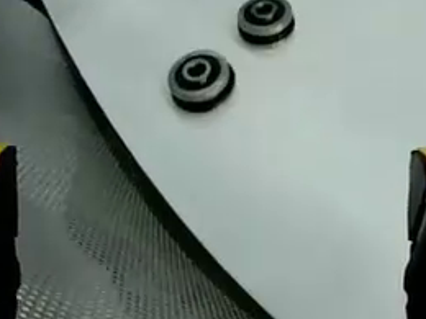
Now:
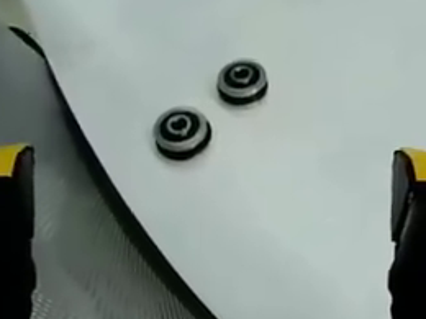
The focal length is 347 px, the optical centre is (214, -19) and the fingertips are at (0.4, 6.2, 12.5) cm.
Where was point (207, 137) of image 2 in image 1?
[230, 83]
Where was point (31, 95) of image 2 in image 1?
[35, 57]
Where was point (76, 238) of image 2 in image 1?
[86, 210]
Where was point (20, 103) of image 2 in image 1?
[21, 67]
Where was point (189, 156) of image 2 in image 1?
[209, 106]
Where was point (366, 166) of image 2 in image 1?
[396, 115]
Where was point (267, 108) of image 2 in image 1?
[294, 46]
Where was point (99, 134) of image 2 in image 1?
[108, 93]
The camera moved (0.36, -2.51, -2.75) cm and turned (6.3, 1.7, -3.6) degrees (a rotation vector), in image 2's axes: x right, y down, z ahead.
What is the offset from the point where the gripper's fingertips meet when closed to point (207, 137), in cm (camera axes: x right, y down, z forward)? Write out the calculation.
In image 1: (230, 83)
Lens distortion: too large to triangulate
Depth ≈ 23.7 cm
Right of the camera ≈ -0.5 cm
Down from the camera ≈ 11.5 cm
From the fingertips = (right, down, depth) − fingertips = (-0.5, 11.5, 23.7) − (0.4, 6.2, 12.5) = (-0.9, 5.3, 11.2) cm
Is that point where the fingertips would close? no
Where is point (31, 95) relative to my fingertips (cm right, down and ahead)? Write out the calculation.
In image 1: (35, 57)
Lens distortion: too large to triangulate
Depth ≈ 30.4 cm
Right of the camera ≈ -18.6 cm
Down from the camera ≈ 11.6 cm
From the fingertips = (right, down, depth) − fingertips = (-18.6, 11.6, 30.4) − (0.4, 6.2, 12.5) = (-19.0, 5.4, 17.9) cm
Is that point where the fingertips would close? no
